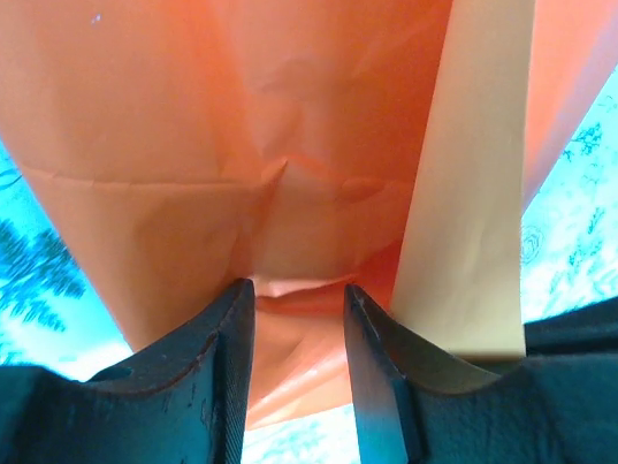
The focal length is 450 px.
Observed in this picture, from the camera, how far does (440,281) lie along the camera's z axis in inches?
5.35

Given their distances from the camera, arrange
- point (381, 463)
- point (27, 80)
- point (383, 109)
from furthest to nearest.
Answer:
point (383, 109) → point (27, 80) → point (381, 463)

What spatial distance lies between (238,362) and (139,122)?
0.066 meters

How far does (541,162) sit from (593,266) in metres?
0.115

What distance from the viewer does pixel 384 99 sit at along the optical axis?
0.485 feet

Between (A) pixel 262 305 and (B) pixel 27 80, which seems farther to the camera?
(A) pixel 262 305

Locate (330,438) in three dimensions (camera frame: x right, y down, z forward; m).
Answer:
(0.010, 0.096, 0.210)

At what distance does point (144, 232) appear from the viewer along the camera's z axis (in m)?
0.125

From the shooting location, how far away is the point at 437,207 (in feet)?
0.435

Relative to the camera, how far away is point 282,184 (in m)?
0.141

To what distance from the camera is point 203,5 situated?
4.54 inches

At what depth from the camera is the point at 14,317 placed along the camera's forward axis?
12.0cm

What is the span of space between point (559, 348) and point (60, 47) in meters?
0.150

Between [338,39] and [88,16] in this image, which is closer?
[88,16]

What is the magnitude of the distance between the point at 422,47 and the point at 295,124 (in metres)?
0.050

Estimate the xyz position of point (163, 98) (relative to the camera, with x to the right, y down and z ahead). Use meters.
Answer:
(-0.038, -0.035, 0.116)

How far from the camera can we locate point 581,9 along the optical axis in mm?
175

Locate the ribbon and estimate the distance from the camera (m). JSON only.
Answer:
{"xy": [471, 187], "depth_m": 0.128}
